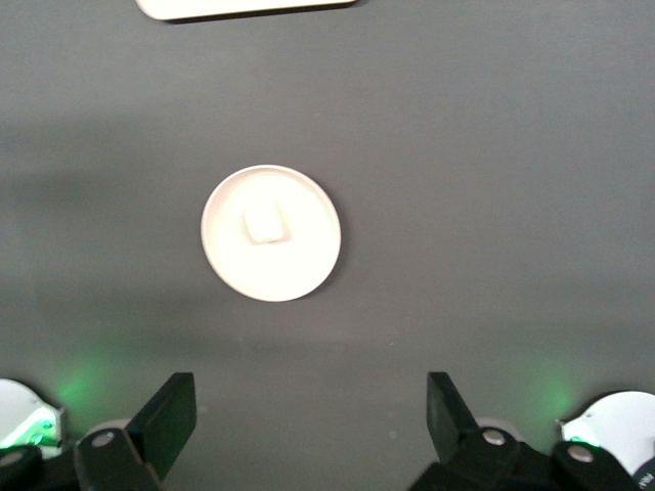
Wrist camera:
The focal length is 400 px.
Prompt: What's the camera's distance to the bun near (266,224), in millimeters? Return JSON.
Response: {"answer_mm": 548}

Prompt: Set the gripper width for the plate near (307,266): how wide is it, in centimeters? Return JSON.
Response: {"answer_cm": 19.8}

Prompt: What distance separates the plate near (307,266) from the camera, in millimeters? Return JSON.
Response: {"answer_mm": 570}

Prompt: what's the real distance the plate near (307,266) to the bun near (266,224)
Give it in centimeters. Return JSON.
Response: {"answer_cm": 8.4}

